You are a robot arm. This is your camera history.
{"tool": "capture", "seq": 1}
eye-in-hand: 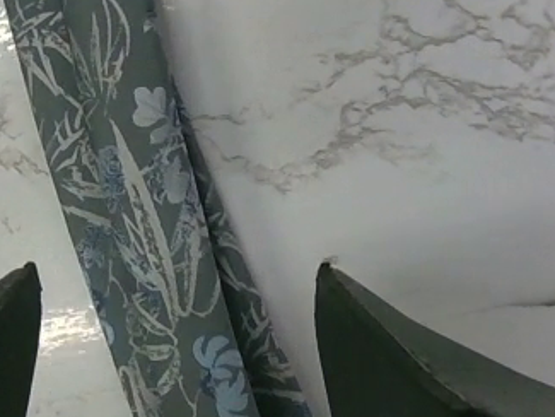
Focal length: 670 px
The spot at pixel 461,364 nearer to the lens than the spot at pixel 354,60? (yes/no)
Yes

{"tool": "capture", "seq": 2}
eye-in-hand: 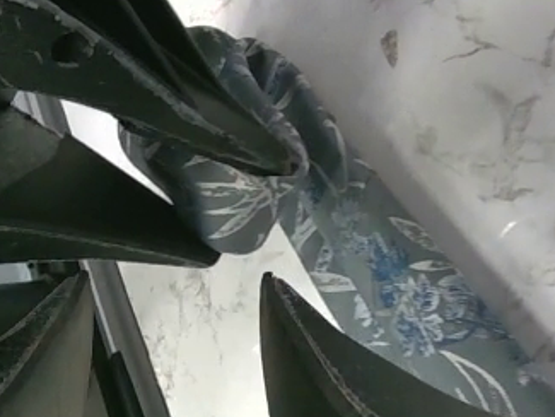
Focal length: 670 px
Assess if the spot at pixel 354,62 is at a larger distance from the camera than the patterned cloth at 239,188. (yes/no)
Yes

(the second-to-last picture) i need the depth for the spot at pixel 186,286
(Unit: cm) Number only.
20.5

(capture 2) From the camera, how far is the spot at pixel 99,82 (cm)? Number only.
13.9

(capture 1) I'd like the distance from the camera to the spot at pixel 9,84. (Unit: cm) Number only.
21.2

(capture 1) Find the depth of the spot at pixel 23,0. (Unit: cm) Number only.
20.8

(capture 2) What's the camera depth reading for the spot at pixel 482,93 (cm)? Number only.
18.0

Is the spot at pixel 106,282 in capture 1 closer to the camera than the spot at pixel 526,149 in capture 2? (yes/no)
No

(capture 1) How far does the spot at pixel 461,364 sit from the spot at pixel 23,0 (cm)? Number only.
17.8

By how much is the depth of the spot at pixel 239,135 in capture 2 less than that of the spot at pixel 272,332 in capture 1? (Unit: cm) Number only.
4.9

